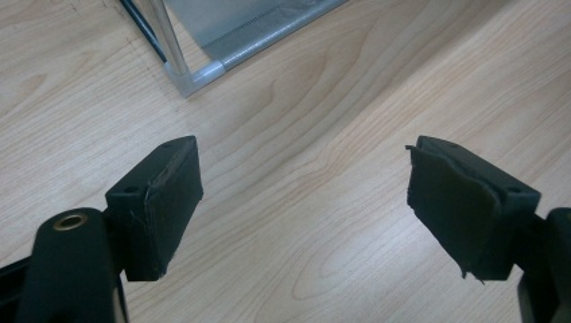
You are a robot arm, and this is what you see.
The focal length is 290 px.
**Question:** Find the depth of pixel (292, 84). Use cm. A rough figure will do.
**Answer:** Around 22 centimeters.

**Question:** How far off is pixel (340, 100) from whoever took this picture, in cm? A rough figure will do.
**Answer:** Around 22 centimeters.

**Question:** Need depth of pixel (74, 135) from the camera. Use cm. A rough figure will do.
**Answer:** Around 20 centimeters.

